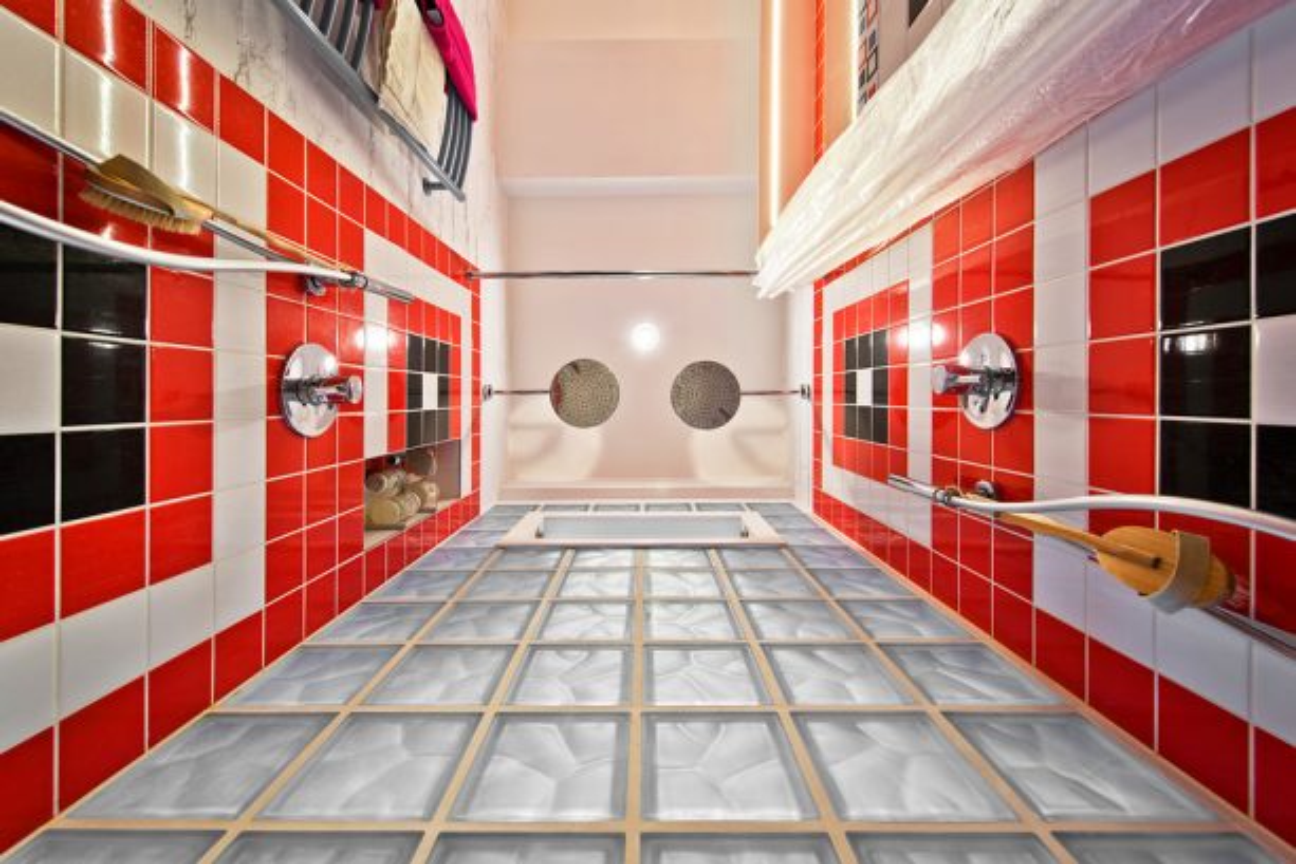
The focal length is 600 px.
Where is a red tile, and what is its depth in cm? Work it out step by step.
Position in the image: (100, 740)
Opposite edges: (60, 805), (142, 679)
Apparent span = sqrt((142 - 60)^2 + (805 - 679)^2) = 150 px
Real span: about 14.7 cm
Depth = focal length * real span / apparent span = 600 * 14.7 / 150 = 58.8 cm
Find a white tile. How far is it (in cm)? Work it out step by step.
Position in the image: (1206, 98)
Opposite edges: (1161, 163), (1248, 34)
Apparent span = sqrt((1248 - 1161)^2 + (163 - 34)^2) = 156 px
Real span: about 14.7 cm
Depth = focal length * real span / apparent span = 600 * 14.7 / 156 = 56.5 cm
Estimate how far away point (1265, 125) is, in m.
0.530
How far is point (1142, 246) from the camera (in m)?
0.635
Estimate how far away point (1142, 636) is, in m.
0.640
